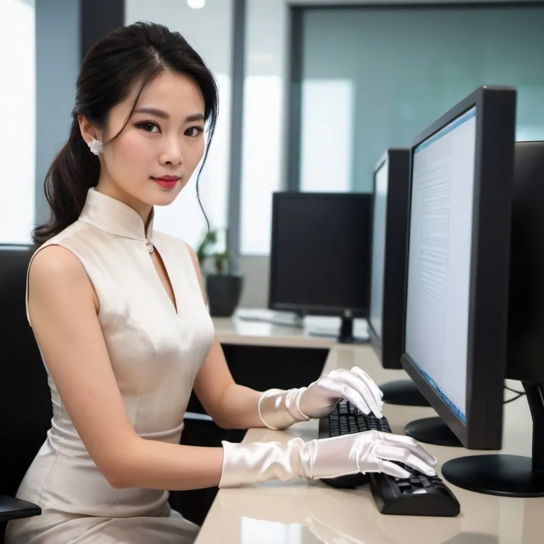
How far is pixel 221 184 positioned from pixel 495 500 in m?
3.01

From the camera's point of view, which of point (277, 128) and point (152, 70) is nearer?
point (152, 70)

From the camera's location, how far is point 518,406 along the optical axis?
1.32 metres

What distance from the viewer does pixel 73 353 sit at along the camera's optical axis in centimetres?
95

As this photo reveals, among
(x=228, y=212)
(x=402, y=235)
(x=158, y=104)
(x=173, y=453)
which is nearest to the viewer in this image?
(x=173, y=453)

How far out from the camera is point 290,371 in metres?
2.19

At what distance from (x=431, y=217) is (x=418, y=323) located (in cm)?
19

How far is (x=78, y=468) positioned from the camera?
3.57 ft

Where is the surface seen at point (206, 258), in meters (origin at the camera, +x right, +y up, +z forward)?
(-0.25, 0.05, 2.60)

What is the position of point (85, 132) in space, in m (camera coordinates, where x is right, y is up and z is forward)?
(-0.31, 0.23, 1.15)

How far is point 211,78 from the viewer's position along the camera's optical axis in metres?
1.18

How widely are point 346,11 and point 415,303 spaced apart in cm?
338

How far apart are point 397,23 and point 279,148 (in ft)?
3.47

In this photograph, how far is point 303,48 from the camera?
412cm

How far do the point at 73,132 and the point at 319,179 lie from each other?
9.87ft

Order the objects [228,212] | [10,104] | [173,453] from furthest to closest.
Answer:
[228,212]
[10,104]
[173,453]

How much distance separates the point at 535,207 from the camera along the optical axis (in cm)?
85

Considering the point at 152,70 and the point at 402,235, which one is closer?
the point at 152,70

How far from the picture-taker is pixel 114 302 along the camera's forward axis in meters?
1.05

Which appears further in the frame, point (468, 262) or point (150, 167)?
point (150, 167)

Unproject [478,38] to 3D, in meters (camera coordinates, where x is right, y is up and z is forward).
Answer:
(1.21, 1.37, 4.01)

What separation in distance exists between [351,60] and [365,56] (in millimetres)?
83

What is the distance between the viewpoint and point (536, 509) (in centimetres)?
78
